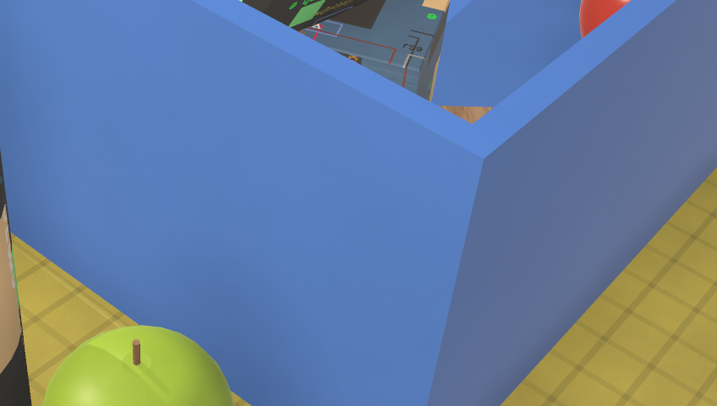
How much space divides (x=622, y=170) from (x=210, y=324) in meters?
0.171

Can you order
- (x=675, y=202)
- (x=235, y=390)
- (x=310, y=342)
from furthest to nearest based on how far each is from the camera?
(x=675, y=202) > (x=235, y=390) > (x=310, y=342)

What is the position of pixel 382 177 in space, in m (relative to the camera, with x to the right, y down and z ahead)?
(0.007, -0.008, 0.342)

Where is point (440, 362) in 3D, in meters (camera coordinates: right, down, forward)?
(0.027, 0.052, 0.372)

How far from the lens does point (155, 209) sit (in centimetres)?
42.9

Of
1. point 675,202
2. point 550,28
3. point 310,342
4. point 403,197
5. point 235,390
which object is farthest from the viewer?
point 550,28

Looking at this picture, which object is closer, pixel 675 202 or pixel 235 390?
pixel 235 390

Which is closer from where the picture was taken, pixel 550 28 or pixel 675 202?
pixel 675 202

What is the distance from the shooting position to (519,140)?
1.083 ft

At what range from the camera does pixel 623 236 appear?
0.504m

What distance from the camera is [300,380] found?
0.424 meters

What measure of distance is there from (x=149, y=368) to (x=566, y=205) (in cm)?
15.6

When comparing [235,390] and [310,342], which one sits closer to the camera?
[310,342]

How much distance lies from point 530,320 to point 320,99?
0.147 m

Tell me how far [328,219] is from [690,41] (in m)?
0.165

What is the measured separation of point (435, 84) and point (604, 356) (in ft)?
0.660

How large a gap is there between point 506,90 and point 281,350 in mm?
268

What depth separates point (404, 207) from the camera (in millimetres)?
343

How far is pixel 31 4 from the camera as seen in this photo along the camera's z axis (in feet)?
1.362

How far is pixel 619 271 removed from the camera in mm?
533

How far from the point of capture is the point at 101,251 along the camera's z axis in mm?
471

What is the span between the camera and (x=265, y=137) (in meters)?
0.368

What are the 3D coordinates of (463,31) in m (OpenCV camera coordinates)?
(0.062, -0.101, 0.677)
